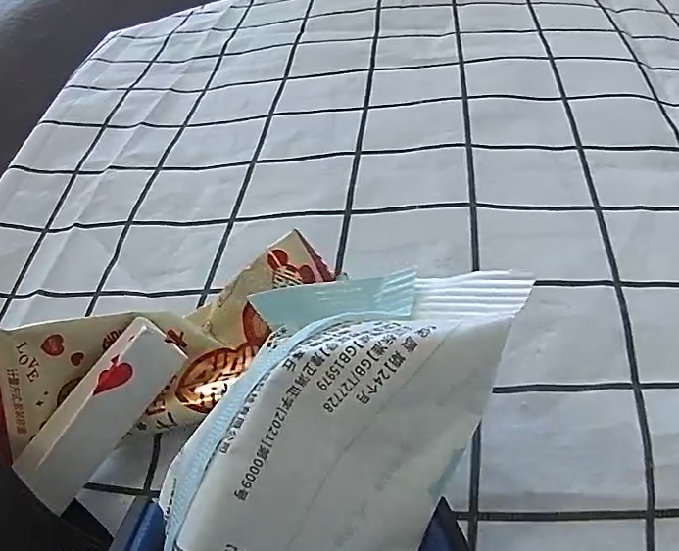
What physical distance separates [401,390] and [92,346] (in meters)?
0.103

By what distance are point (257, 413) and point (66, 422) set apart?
81 mm

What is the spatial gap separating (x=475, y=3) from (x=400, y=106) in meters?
0.128

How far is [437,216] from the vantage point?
21.7 cm

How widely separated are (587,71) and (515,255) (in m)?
0.139

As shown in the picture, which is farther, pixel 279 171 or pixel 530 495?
pixel 279 171

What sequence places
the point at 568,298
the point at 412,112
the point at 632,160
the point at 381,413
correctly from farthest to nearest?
the point at 412,112 → the point at 632,160 → the point at 568,298 → the point at 381,413

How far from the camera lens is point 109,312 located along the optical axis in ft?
0.697

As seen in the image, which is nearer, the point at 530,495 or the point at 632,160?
the point at 530,495

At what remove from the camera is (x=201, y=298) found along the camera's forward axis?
0.209 metres

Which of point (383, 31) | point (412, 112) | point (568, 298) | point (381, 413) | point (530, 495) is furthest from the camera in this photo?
point (383, 31)

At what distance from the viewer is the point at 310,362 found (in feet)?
0.334

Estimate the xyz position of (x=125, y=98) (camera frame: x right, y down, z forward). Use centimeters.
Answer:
(-12.0, -10.5, 32.1)

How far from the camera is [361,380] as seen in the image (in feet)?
0.330

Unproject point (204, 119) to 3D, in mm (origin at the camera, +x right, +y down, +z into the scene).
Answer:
(-68, -81, 298)

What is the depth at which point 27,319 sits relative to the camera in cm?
21.4

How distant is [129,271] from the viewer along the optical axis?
0.228 m

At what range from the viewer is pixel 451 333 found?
9.9 cm

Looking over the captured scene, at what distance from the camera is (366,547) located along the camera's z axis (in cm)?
9.8

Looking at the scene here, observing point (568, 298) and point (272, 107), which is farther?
point (272, 107)

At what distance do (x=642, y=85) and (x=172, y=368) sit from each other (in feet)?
0.821

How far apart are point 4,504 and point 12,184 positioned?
0.659ft

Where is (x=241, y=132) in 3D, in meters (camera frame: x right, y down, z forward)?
(-0.046, -0.069, 0.282)
